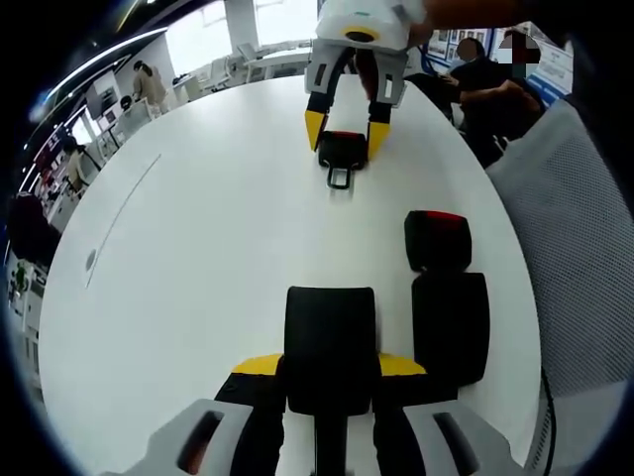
* **pixel [320, 119] distance to camera:** 197mm
* **farther one between pixel [273, 96] and pixel [289, 318]:** Pixel [273, 96]
* **camera-to-pixel [304, 266] distance:** 165mm
* **Distance (pixel [339, 250], pixel [373, 82]):** 182mm
* **deeper of pixel [339, 250] and pixel [332, 137]:** Pixel [332, 137]
* **pixel [304, 266] to pixel [273, 96] straight line:** 429mm
* **Euclidean distance pixel [332, 137] to pixel [320, 119]:** 25mm
